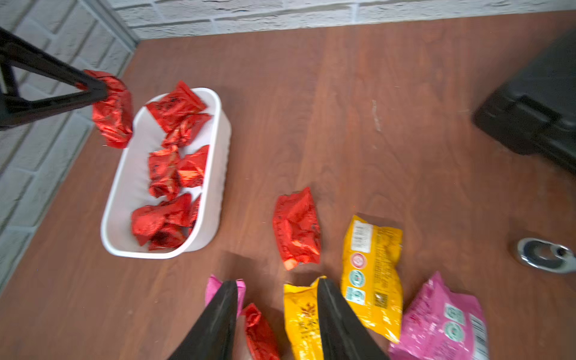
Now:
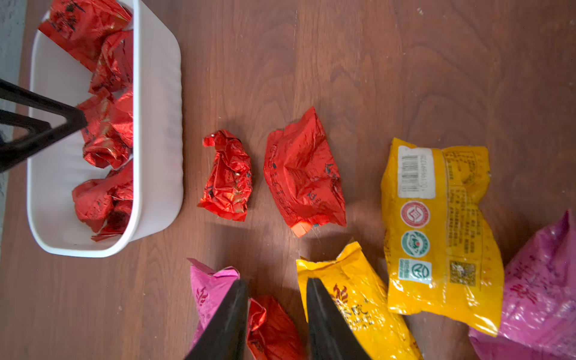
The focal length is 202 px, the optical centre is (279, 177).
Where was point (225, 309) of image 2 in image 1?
on the gripper
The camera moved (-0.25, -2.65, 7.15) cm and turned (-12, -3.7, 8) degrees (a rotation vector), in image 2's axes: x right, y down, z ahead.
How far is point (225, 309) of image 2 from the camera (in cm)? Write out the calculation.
Match in image 1: it moves with the camera, so can't triangulate
Depth by eye ≈ 7.4 cm
